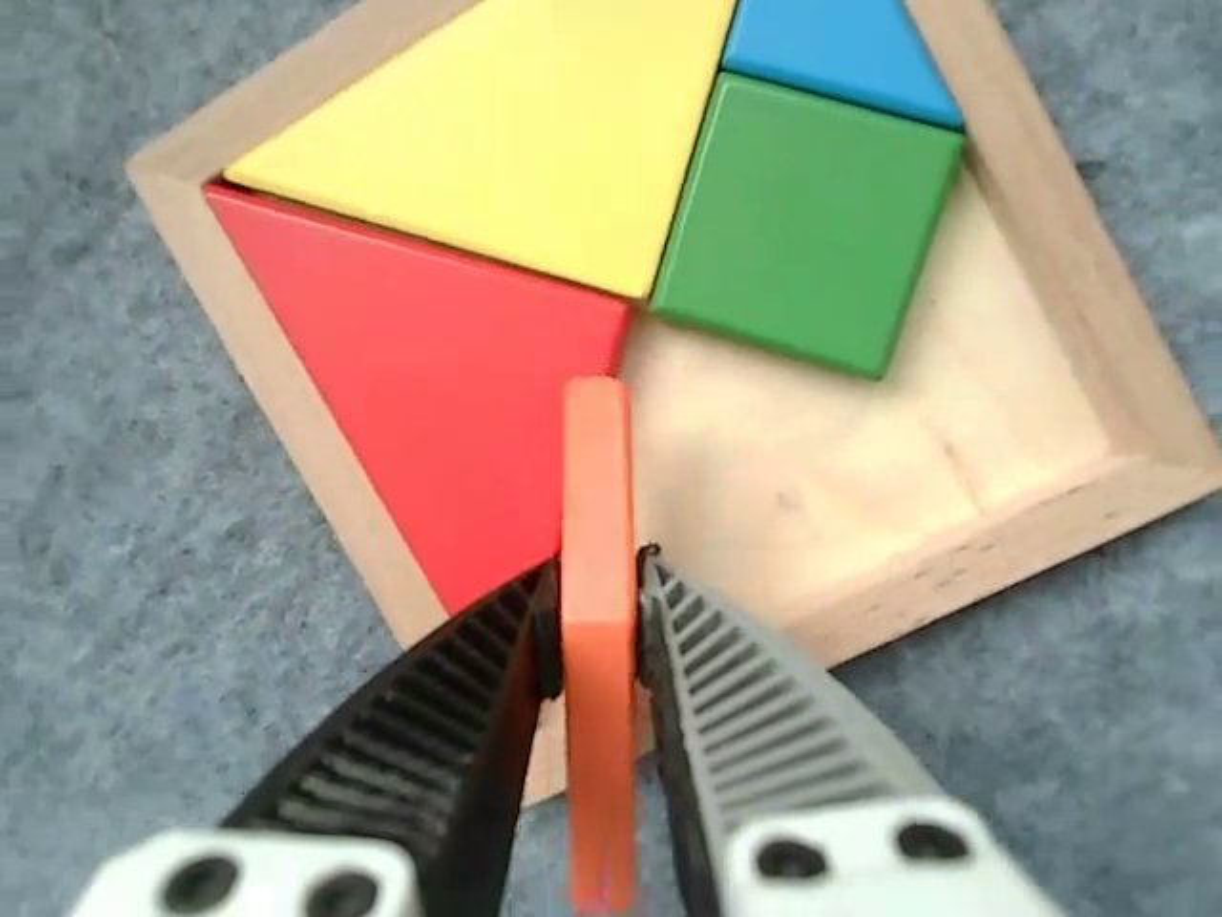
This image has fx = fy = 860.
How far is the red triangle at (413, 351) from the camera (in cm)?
13.4
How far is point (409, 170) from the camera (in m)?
0.128
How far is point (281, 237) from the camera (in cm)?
13.2
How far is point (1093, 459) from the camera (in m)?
0.129
